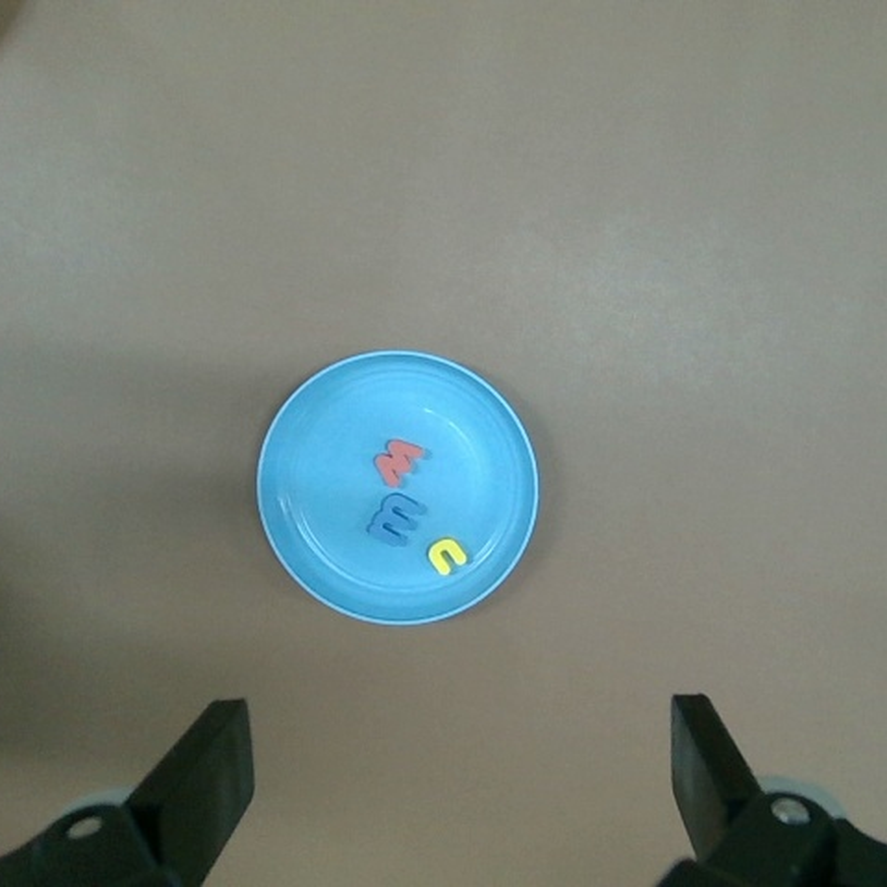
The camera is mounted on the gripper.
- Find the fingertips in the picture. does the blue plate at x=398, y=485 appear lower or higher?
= higher
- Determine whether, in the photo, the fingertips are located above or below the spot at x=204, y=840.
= above
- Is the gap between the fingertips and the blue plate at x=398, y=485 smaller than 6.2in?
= nope
